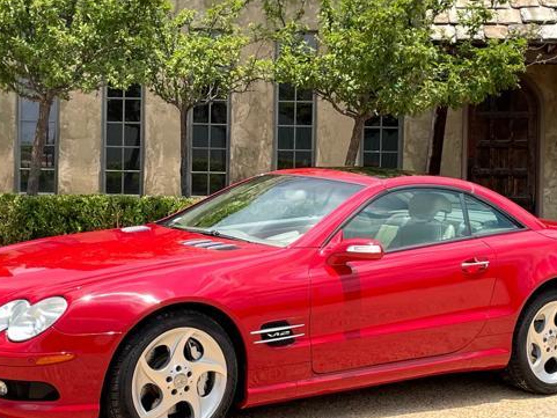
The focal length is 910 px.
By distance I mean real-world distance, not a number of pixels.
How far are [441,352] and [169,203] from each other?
5362 millimetres

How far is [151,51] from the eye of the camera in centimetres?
1055

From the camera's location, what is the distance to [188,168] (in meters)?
13.3

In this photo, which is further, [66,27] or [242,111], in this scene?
[242,111]

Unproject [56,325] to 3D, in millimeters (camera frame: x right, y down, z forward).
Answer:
(-1062, 558, 4329)

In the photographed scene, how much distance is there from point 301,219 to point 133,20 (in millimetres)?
5590

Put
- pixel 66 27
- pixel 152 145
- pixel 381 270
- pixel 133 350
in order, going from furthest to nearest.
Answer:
pixel 152 145
pixel 66 27
pixel 381 270
pixel 133 350

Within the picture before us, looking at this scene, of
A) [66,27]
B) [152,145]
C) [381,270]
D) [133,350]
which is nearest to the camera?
[133,350]

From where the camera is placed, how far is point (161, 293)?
4.55m

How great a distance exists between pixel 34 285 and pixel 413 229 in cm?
234

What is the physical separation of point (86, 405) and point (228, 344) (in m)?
0.79

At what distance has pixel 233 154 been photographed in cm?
1340

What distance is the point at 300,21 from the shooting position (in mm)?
13158

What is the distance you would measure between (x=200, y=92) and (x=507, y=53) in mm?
3753

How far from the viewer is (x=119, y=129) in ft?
43.9

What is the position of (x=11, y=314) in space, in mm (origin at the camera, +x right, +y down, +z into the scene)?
(-1310, 516, 4435)

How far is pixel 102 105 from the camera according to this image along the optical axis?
13275 millimetres

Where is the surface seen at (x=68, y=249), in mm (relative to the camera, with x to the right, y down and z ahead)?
(-1219, 236, 5263)

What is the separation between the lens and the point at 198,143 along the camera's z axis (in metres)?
13.4

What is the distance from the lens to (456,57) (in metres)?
11.1

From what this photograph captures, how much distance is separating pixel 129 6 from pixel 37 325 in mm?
6400

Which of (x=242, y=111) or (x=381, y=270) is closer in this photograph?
(x=381, y=270)

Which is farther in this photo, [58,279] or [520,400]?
[520,400]
